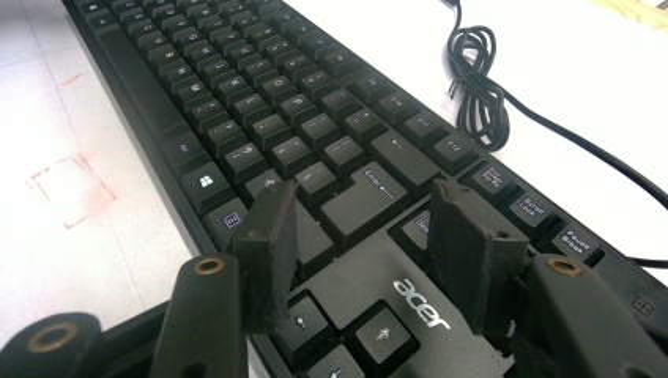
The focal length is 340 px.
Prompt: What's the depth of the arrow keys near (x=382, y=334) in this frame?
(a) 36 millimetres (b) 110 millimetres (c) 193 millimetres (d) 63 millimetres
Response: b

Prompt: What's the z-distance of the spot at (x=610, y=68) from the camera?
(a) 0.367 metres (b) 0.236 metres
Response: b

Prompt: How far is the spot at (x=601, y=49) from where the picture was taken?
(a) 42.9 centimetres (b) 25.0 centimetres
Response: b

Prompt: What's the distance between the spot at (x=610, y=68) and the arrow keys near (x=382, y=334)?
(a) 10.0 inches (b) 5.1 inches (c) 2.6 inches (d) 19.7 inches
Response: a

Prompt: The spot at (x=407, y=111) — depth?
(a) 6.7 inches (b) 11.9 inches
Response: a

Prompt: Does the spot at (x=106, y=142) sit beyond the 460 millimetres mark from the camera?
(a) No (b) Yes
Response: a

